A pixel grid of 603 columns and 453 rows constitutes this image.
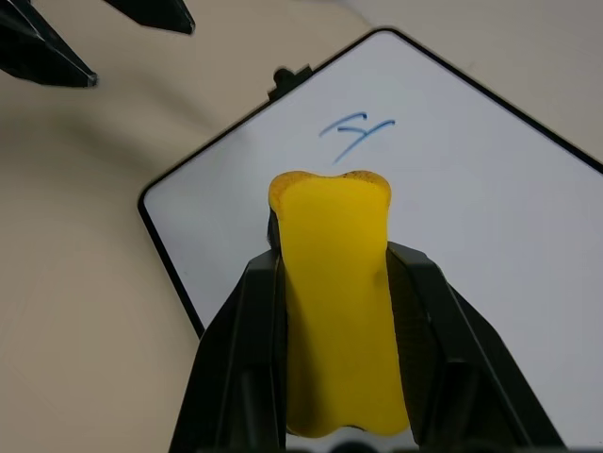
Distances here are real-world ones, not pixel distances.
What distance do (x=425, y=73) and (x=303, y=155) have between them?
0.087 metres

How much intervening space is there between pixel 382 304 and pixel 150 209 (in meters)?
0.172

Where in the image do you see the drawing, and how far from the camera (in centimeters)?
(358, 130), 21.3 centimeters

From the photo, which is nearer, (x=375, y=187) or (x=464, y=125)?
(x=375, y=187)

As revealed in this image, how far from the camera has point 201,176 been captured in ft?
0.738

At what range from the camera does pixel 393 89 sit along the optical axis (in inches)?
8.60

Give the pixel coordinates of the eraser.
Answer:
(336, 284)

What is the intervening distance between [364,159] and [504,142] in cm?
7.2

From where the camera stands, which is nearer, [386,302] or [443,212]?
[386,302]

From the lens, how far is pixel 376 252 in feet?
0.315

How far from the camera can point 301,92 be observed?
0.233 meters

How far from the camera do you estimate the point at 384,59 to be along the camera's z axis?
0.228 m

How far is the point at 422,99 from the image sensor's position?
0.211 meters

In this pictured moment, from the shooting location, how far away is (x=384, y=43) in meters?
0.233

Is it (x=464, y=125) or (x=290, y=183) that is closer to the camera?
(x=290, y=183)

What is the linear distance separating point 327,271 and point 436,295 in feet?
0.095

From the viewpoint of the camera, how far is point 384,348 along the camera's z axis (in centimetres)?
8.9

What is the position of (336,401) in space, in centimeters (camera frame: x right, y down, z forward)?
(1.0, 4.2, 8.8)

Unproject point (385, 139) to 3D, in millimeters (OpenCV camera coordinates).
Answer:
(50, -48, 207)
